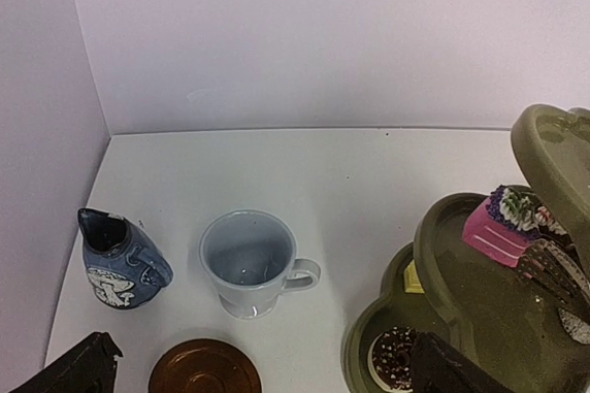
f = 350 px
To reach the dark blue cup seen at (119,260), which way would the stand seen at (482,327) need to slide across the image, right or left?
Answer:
left
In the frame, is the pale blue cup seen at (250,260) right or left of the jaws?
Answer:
left
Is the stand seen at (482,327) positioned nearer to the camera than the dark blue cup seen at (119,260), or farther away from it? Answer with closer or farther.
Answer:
closer
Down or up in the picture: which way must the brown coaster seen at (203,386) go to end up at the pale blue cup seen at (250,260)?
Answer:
up
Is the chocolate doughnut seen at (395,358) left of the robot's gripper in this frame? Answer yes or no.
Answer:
no
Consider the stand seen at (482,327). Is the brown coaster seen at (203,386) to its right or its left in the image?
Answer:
left
